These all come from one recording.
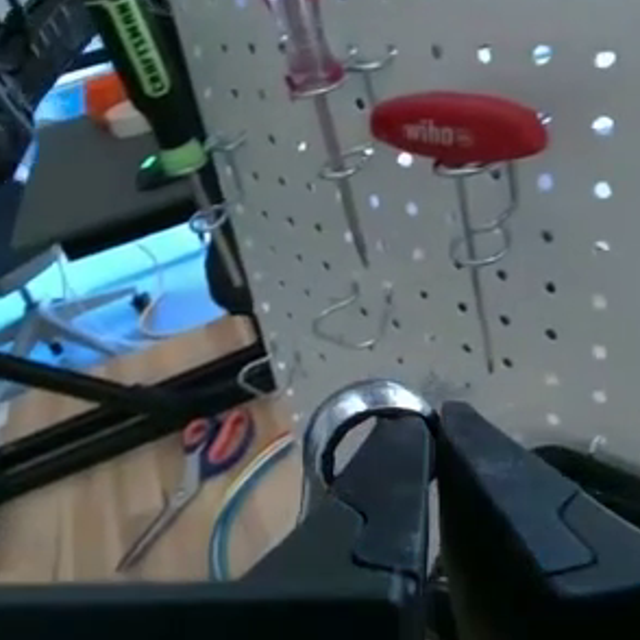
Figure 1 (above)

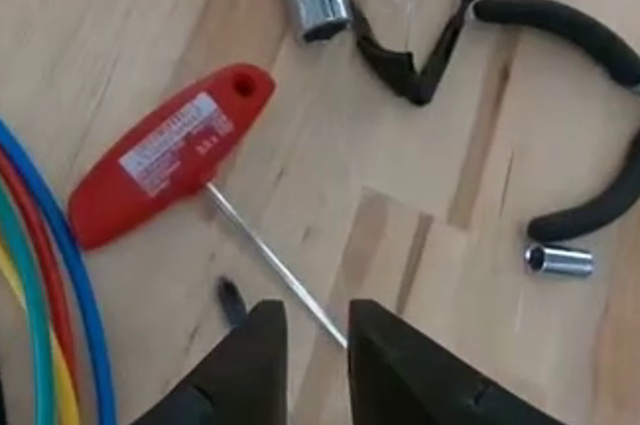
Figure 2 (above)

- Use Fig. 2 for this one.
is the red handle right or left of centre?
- left
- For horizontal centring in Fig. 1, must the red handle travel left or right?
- left
